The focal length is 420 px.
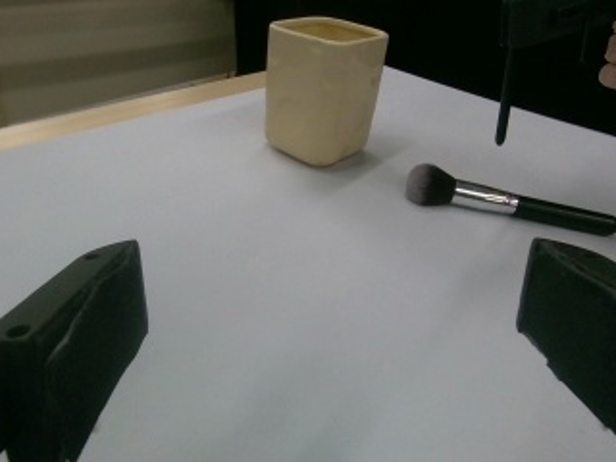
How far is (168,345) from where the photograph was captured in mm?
213

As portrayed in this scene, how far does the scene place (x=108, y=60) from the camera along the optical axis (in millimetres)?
1419

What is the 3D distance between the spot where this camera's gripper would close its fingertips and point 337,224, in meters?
0.200

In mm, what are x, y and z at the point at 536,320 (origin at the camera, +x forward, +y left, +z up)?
(91, -49, -19)

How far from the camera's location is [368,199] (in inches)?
13.64

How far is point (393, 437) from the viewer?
7.43 inches

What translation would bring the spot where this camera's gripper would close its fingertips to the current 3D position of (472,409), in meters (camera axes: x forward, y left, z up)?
(0.091, -0.075, -0.079)

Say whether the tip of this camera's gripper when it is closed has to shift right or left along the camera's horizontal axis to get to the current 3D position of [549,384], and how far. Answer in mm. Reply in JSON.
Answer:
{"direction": "right", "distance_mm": 121}

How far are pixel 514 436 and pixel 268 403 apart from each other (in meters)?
0.115

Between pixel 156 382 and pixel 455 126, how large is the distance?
42.8cm

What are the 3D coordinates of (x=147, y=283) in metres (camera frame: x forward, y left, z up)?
(0.245, 0.096, -0.032)

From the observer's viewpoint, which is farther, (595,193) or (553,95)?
(553,95)

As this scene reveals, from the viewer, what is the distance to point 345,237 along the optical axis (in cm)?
30.1

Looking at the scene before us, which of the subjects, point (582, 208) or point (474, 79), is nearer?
point (582, 208)

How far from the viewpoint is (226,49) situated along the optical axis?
5.751 feet

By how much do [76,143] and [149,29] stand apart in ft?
4.354

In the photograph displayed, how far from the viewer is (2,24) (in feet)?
3.791

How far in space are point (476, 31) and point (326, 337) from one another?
2.851 feet

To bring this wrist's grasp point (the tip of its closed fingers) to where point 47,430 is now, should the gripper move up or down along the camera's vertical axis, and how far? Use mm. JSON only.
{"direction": "down", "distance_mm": 22}

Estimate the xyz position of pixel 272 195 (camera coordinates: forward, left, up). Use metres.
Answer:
(0.335, 0.029, 0.028)

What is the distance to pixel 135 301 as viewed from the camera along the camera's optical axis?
0.087 meters

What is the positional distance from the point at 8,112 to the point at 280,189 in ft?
4.456

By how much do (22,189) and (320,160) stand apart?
23.7 centimetres

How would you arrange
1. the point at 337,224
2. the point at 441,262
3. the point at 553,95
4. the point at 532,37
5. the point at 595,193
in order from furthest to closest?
the point at 553,95, the point at 595,193, the point at 337,224, the point at 441,262, the point at 532,37

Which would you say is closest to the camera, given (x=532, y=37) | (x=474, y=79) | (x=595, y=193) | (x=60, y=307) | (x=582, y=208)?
(x=60, y=307)

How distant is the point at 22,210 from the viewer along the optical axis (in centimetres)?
28.5

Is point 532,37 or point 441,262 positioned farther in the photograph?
point 441,262
